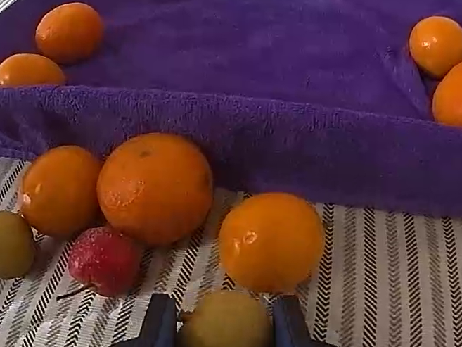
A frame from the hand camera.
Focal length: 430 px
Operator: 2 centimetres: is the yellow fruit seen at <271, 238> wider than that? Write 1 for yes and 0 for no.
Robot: 1
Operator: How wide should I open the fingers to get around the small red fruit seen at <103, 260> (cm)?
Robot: About 2.4 centimetres.
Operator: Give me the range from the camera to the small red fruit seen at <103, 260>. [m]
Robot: About 0.133 metres.
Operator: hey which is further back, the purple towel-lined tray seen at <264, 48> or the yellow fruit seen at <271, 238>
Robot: The purple towel-lined tray.
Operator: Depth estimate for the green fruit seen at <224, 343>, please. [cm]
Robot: About 10.8 centimetres.
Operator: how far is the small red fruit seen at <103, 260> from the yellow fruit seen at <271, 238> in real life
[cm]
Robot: About 5.3 centimetres.
